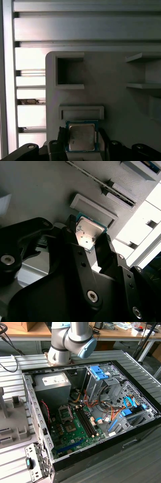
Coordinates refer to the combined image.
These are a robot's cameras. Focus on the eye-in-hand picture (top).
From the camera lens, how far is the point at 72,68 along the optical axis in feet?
0.577

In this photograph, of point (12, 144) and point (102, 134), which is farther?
point (12, 144)

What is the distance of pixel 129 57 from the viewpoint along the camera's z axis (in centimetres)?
17.3

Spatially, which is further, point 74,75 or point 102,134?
point 74,75

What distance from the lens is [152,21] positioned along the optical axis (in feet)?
0.623

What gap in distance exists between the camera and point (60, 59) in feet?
0.501

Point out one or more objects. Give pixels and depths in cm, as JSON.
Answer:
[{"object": "parts tray", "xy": [117, 100], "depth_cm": 18.2}, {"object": "raised ledge", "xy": [81, 112], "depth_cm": 16.9}, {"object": "cpu", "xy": [82, 137], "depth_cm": 15.0}]

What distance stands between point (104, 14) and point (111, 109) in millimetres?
131

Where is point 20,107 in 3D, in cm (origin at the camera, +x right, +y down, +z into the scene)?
(-8.3, 3.8, 17.9)

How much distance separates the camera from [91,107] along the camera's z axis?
169 mm

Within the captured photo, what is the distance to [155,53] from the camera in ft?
0.478

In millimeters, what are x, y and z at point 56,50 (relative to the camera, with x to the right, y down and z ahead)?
(-34, -42, 183)

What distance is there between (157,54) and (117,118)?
0.093 metres

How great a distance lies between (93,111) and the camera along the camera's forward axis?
0.170 metres

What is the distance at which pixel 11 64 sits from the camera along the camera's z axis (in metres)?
0.176

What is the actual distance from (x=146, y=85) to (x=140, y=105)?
0.050 metres

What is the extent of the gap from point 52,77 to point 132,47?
11.9cm
